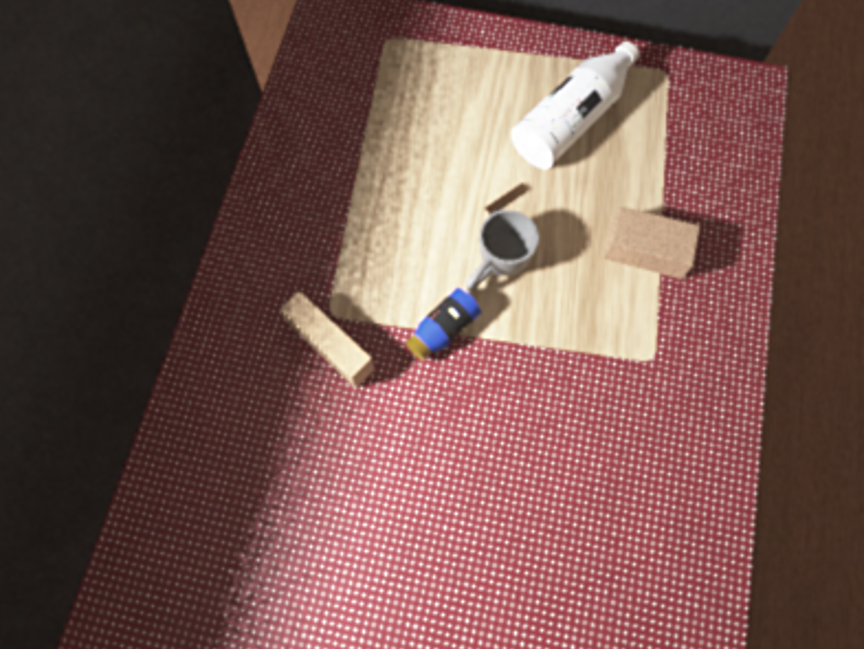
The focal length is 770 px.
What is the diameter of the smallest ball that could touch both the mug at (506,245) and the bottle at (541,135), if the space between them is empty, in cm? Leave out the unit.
9.4

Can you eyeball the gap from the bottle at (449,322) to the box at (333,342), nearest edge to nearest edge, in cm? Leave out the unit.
4.7

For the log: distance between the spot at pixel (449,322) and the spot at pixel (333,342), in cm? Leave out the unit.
13.7

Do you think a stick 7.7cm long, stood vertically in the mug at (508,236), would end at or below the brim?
no

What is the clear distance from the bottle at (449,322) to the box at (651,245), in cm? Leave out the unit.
17.6

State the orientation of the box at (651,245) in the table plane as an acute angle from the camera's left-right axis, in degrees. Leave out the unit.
16

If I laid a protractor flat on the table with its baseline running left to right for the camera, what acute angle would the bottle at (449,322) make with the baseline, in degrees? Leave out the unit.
45

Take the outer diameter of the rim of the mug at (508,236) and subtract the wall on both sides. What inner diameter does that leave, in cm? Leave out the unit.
6.5

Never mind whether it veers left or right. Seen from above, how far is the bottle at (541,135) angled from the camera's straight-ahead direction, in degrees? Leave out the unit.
44

